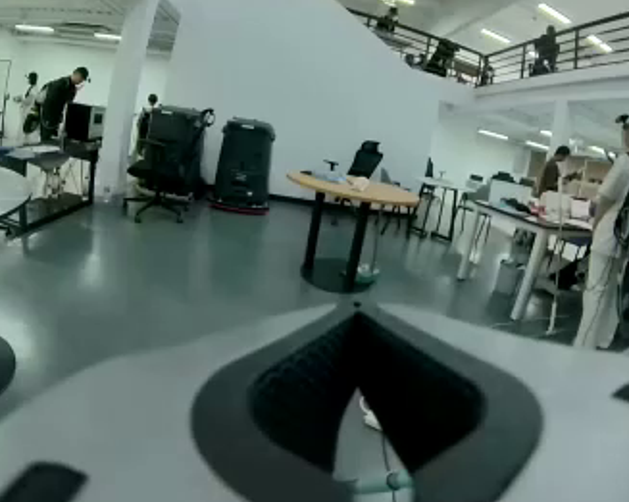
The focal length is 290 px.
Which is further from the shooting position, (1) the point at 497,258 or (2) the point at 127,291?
(1) the point at 497,258

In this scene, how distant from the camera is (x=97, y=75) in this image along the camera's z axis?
3.95 meters

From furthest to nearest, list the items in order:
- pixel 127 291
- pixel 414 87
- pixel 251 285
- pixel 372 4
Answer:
pixel 372 4, pixel 414 87, pixel 251 285, pixel 127 291

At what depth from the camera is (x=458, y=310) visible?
2069 millimetres

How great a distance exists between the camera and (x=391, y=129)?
399.1 centimetres

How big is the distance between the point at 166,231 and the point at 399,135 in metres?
3.42

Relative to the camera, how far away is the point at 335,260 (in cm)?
261.6

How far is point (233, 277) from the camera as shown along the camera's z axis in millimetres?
2041

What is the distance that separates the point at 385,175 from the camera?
3544 millimetres

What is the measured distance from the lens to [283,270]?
2297 millimetres

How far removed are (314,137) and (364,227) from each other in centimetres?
226.1

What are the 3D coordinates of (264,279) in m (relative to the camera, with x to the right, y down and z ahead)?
(-0.348, 0.205, 2.109)

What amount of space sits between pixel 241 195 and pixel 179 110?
1.11 m

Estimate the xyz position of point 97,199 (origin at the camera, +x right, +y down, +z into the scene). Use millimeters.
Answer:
(-2224, -392, 2680)

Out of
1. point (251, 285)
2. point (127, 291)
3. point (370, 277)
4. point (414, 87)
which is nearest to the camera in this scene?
point (127, 291)

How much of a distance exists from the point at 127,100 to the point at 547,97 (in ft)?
18.28

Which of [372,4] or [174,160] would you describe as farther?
[372,4]

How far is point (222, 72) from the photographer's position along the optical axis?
10.442ft

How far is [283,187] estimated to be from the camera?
4.00m

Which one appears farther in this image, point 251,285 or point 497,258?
point 497,258

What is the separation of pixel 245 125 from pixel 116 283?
200.5 cm

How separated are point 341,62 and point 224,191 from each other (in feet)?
7.76

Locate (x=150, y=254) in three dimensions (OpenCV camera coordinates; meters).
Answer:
(-1.173, 0.073, 2.059)
